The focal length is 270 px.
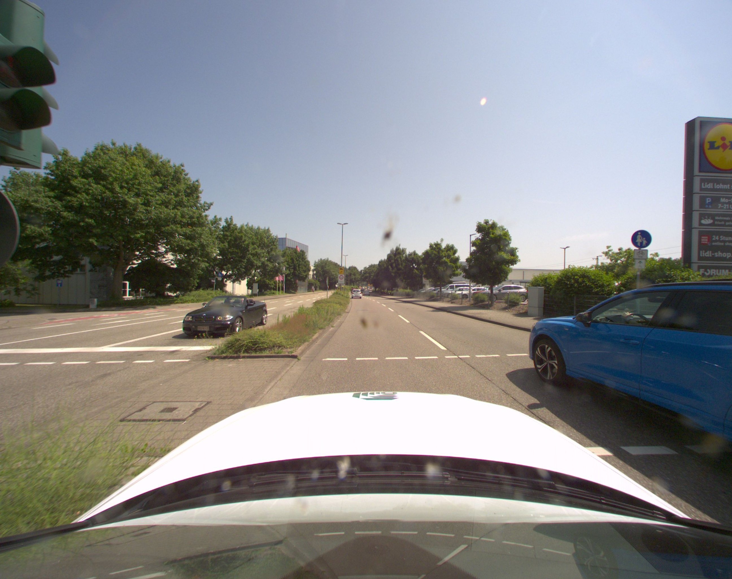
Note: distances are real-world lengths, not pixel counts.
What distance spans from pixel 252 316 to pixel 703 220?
17.2m

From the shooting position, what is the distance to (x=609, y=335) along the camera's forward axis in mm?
3307

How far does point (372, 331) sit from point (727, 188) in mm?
14085

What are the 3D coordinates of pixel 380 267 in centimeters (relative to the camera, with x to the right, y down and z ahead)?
(257, -540, 7416)

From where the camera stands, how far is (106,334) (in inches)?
386

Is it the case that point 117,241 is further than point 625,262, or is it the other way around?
point 625,262

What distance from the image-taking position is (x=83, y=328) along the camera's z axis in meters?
11.5

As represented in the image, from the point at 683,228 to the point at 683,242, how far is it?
553mm

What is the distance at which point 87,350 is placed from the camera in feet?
23.1

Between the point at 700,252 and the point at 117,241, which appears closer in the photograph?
the point at 700,252

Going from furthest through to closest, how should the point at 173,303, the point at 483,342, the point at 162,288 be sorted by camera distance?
the point at 162,288 > the point at 173,303 > the point at 483,342

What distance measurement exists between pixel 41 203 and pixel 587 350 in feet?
18.2

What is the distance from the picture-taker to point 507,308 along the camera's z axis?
56.0 feet

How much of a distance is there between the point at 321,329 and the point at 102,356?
5.77m

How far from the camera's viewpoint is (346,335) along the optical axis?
919cm

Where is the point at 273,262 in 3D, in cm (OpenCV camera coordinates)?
(-1890, -483, 5302)

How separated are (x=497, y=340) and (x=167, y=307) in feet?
100

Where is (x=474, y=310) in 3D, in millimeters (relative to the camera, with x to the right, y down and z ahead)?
(6550, 1431, 17434)

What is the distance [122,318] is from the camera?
1600 centimetres

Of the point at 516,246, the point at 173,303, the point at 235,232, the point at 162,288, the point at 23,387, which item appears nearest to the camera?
the point at 23,387

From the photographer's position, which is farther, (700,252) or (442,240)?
(442,240)

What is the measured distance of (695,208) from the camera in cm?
1007

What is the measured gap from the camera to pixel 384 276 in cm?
6568
